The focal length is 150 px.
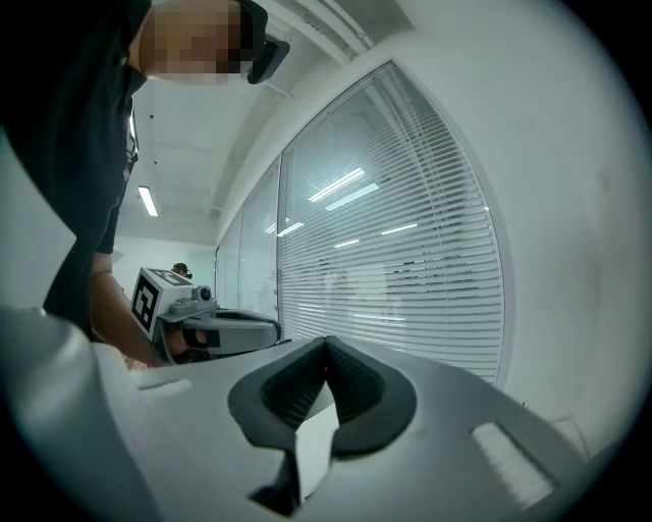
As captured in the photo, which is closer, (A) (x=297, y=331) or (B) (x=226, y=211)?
(A) (x=297, y=331)

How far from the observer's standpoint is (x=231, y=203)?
2.71m

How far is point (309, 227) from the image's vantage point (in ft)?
2.77

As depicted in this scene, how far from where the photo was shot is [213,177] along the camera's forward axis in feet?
8.95

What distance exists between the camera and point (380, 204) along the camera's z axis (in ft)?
1.81

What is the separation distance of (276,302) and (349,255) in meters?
0.67

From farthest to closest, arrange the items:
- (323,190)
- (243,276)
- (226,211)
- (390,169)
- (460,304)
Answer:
(226,211)
(243,276)
(323,190)
(390,169)
(460,304)

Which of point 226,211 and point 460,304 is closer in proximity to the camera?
point 460,304

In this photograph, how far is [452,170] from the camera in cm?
36.9

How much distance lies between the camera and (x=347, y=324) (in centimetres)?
60.8

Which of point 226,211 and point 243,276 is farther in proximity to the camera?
point 226,211

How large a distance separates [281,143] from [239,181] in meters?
1.69

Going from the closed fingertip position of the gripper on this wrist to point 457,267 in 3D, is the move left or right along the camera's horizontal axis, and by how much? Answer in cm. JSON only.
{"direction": "right", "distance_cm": 38.4}

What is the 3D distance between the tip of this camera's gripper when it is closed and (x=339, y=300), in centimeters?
56.3

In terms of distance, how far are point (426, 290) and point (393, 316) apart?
14.1cm

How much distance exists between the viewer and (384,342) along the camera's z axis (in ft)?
1.61

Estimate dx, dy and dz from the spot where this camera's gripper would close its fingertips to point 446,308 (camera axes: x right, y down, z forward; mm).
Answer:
(359, 90, 265)

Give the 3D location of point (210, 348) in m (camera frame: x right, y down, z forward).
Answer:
(-0.104, 0.080, 0.108)

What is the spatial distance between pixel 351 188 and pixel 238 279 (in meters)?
1.82

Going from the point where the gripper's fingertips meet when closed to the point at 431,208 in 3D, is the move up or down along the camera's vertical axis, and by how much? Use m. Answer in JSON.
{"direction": "up", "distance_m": 0.216}

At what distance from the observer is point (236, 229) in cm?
220.4

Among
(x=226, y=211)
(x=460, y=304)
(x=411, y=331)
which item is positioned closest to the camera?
(x=460, y=304)

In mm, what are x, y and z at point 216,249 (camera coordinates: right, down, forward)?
(-3337, -310, 4114)

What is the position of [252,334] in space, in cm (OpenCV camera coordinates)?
(-6.4, 6.6, 11.9)

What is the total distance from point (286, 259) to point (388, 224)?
67.8 cm

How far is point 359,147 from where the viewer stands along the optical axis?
2.094ft

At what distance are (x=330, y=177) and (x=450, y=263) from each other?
0.68 m
